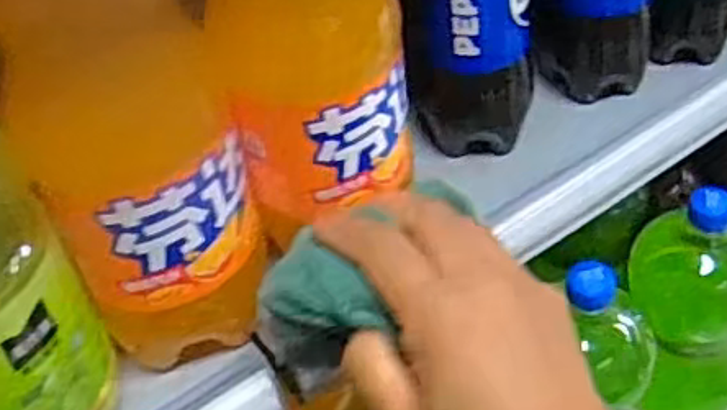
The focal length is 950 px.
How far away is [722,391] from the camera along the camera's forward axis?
2.263ft

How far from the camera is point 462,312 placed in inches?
13.95

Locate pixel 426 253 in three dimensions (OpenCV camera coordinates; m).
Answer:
(0.025, 0.019, 0.376)

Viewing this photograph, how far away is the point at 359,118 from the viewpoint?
15.52 inches

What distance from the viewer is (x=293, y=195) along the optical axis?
16.61 inches

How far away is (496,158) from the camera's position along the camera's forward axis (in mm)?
518

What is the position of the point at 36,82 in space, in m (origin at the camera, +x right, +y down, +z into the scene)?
(-0.115, -0.044, 0.346)

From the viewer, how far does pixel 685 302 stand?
0.643 metres

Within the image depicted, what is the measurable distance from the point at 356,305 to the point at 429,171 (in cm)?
15.8

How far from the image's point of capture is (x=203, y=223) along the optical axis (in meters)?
0.383

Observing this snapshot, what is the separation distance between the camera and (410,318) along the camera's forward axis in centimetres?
35.7

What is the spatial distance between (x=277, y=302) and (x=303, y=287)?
15 mm

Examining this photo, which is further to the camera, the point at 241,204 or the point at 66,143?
the point at 241,204

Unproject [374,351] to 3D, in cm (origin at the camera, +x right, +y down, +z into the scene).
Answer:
(0.5, 5.6, 37.2)

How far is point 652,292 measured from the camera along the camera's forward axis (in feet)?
2.144

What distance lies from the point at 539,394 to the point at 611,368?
0.266 meters

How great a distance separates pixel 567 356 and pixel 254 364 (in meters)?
0.146

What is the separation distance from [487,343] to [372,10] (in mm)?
141

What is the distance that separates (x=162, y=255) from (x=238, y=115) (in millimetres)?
63
